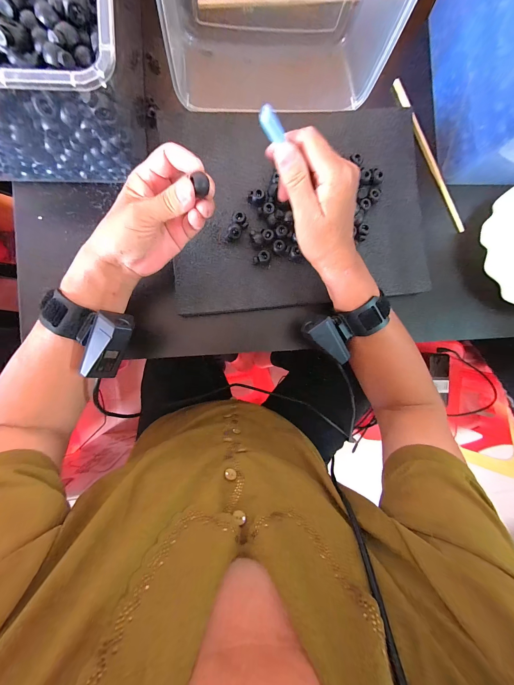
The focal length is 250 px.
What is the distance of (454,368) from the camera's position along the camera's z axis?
595mm

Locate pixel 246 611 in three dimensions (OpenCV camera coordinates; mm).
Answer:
(-8, 190, 174)

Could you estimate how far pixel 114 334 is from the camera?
0.225 metres

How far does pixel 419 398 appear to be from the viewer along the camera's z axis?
29.4 cm

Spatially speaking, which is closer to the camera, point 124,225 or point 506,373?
point 124,225

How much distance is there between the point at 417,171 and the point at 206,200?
315 mm

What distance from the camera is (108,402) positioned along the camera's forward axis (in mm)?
972

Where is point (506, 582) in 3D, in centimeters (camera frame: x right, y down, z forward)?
(16.9, 16.2, 16.7)

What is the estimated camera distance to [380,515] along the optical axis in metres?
0.225

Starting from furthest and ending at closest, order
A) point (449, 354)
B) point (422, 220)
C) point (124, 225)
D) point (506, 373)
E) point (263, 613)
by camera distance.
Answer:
point (506, 373) → point (449, 354) → point (422, 220) → point (124, 225) → point (263, 613)

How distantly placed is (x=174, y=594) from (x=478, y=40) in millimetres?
606

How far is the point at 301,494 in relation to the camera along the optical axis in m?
0.253

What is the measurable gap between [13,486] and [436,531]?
13.29 inches

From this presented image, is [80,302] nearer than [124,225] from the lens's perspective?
No

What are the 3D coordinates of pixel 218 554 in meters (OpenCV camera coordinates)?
(-0.030, 0.163, 0.191)

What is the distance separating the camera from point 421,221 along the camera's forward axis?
34.2 cm

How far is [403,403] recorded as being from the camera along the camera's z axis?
0.305 metres

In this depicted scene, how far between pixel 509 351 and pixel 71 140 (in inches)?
39.32

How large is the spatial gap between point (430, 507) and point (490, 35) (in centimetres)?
48.6

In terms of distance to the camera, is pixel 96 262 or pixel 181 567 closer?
pixel 181 567

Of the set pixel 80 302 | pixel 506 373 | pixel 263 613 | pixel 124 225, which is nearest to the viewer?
pixel 263 613

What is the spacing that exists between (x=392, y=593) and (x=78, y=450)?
1.003 m

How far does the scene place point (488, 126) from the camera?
278 millimetres
